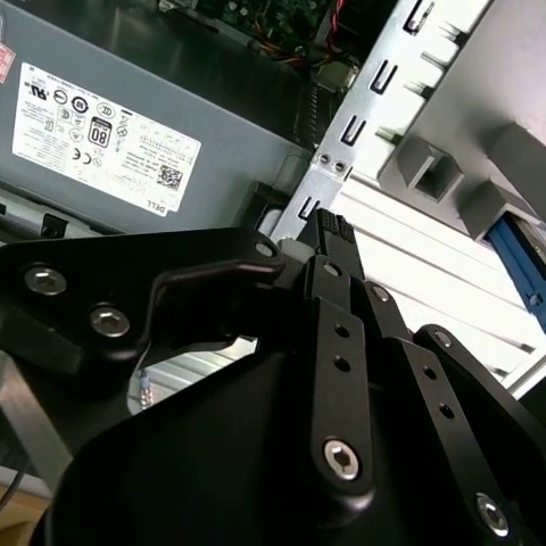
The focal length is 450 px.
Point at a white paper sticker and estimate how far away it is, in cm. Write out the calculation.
Location: (72, 131)
Edge pixels: (17, 107), (188, 179)
Apparent span = √((188 − 17)² + (179 − 107)²) = 186 px
Real span ≈ 7.7 cm
Distance = focal length × real span / apparent span = 450 × 7.7 / 186 = 18.6 cm
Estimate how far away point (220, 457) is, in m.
0.065
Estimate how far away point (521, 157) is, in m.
0.299
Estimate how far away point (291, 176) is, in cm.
20.0
